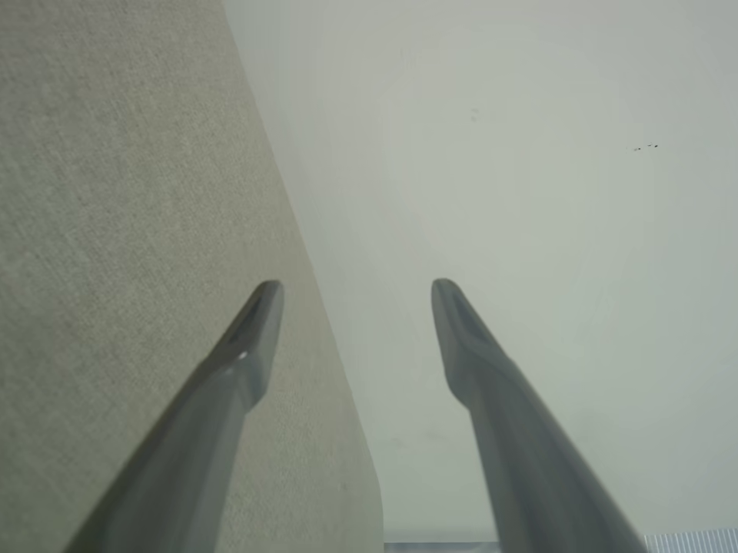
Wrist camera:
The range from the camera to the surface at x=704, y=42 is 47.6cm.
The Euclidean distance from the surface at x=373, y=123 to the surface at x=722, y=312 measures 73.0cm.
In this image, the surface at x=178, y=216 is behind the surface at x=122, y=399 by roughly 4.6cm.
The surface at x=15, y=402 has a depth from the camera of 12.4cm.
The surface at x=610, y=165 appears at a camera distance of 57.0cm.
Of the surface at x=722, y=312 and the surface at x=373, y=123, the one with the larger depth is the surface at x=722, y=312.
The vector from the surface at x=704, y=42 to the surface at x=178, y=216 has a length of 68.7cm.
